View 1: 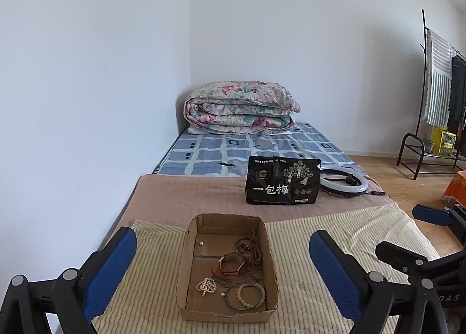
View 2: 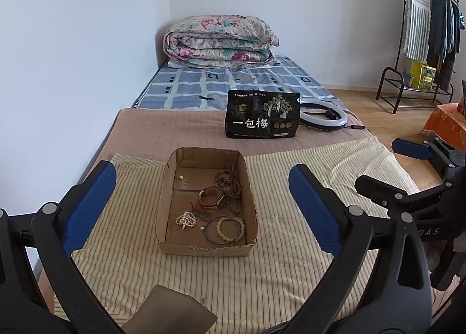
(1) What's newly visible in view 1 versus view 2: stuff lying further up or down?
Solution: up
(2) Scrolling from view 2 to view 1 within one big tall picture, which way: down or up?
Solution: up
